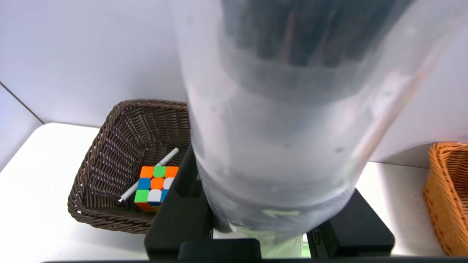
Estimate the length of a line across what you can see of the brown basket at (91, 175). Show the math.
Physical size ≈ 20.1 cm
Edges: (99, 228), (161, 100)
Size in pixels = √((161 - 99)² + (228 - 100)²) = 142 px
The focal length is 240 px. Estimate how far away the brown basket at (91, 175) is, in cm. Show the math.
Depth = focal length × physical size / size in pixels = 240 × 20.1 / 142 = 34.0 cm
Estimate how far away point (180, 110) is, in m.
0.382
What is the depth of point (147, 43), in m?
0.314
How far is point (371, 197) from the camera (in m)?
0.404
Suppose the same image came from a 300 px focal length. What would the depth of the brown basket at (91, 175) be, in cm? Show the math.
Depth = focal length × physical size / size in pixels = 300 × 20.1 / 142 = 42.5 cm
